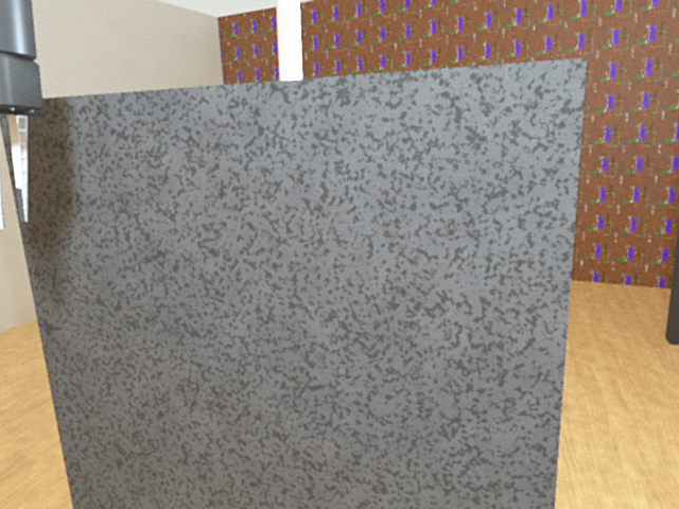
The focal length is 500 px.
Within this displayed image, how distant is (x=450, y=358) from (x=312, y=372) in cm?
19.0

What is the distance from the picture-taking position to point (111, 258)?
2.475 ft

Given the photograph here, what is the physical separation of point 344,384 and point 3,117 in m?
0.640

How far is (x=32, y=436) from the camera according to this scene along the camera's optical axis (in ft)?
7.434

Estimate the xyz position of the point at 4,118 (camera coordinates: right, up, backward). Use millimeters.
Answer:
(-499, 203, -758)

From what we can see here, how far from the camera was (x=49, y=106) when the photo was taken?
0.726 meters

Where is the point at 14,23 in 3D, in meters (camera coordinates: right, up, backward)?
(-0.314, 0.223, -0.491)

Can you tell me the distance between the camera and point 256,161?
0.641 m

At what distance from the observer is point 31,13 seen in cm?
51.2

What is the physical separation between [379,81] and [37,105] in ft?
1.213

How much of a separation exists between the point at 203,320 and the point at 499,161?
457mm

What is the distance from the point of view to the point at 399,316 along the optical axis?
0.626 meters

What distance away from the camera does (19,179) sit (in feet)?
1.838

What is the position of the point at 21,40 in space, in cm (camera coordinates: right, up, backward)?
(-31.2, 21.0, -50.0)

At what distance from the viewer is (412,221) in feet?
1.945

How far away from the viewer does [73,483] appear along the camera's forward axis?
35.57 inches
